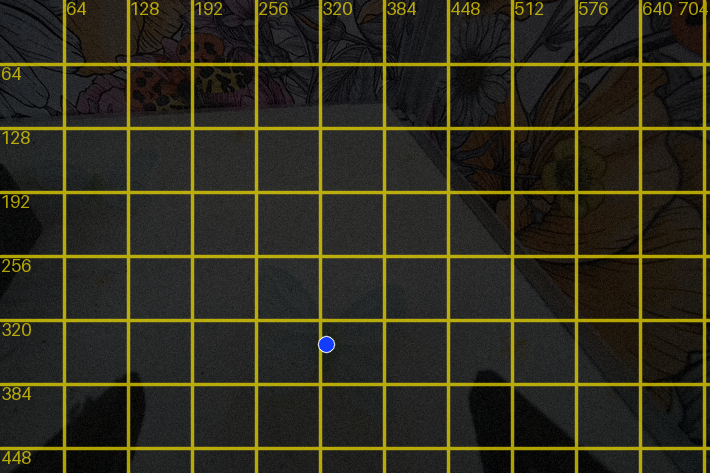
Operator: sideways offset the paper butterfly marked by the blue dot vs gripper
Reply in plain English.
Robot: Roughly 1.3 centimetres right for the paper butterfly marked by the blue dot.
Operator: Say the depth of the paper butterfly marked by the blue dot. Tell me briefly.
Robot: About 21.1 centimetres from the camera.
